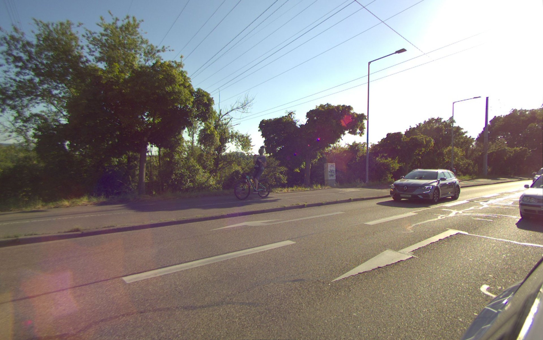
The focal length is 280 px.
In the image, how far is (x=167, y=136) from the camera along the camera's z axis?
11.0 metres

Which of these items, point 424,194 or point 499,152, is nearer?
point 424,194

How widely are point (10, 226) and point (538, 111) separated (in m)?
101

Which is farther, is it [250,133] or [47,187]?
[250,133]

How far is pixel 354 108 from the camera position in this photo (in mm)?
16158

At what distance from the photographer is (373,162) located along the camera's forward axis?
22.9 metres

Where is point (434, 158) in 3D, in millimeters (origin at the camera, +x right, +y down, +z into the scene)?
(21083, -1415, 36622)

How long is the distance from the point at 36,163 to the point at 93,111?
5334mm

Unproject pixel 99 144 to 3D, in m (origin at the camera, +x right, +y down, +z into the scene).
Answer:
(-5.78, -0.83, 9.37)

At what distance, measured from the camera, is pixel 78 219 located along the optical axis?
6762 mm

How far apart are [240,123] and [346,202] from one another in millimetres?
7743

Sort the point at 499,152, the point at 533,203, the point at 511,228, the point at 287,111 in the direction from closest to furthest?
the point at 511,228 < the point at 533,203 < the point at 287,111 < the point at 499,152

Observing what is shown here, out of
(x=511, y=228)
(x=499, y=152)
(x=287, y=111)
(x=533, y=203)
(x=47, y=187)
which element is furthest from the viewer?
(x=499, y=152)

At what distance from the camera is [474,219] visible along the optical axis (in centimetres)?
803

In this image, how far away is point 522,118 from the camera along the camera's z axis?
238ft

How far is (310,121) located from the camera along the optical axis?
50.2ft

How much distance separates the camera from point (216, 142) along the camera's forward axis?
16.0m

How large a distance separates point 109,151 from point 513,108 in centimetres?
9782

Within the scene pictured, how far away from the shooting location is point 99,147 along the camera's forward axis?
30.7 feet

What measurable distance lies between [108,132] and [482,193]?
18751 mm

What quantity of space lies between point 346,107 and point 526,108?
85077 millimetres

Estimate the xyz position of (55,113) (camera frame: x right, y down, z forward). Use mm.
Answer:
(-8940, -2232, 11500)
